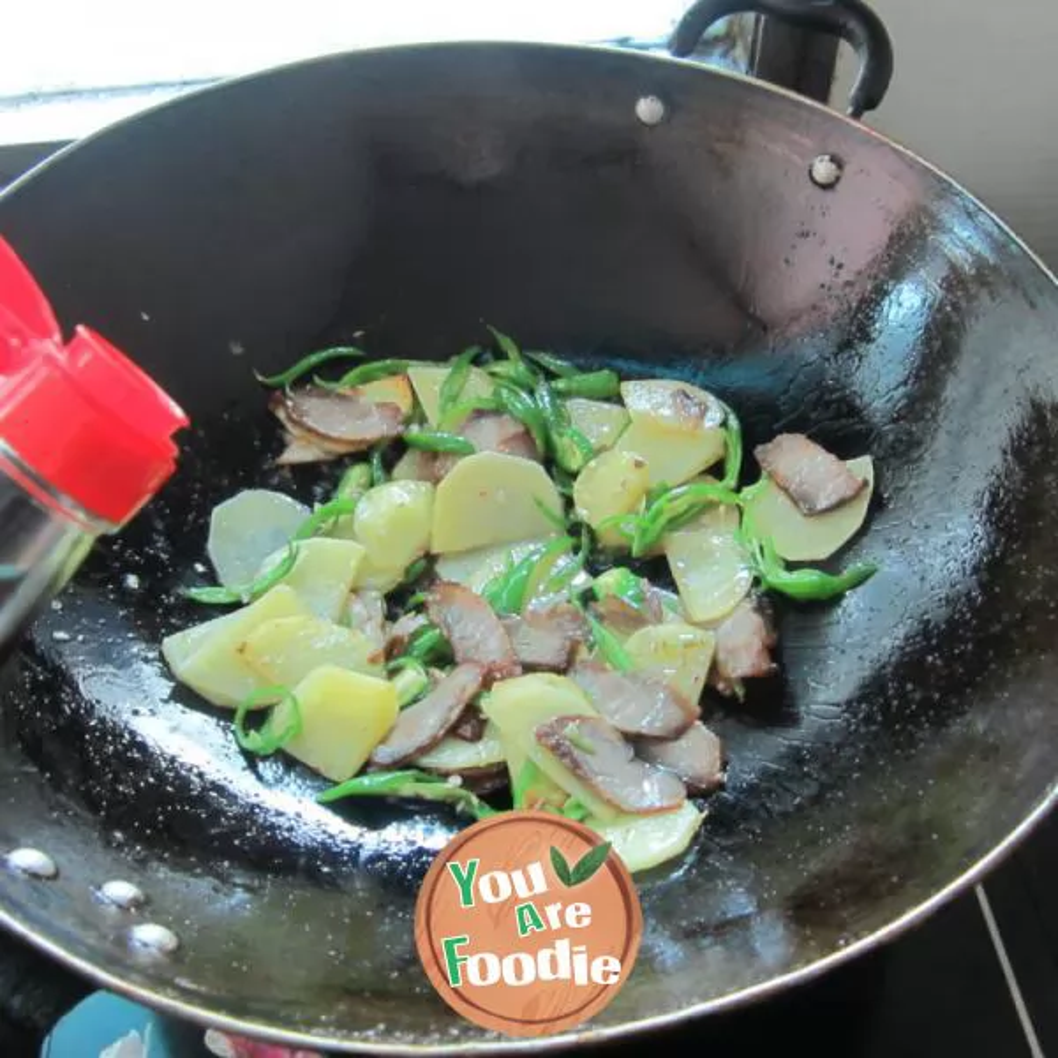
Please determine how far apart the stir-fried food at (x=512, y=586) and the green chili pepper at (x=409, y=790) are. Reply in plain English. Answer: Close to 8.4 cm.
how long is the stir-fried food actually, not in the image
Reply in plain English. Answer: I'd say 23.1 cm.
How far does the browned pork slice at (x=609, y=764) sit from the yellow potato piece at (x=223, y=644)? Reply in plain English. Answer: 12.5 cm
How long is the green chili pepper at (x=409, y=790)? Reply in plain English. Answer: I'd guess 5.2 cm.
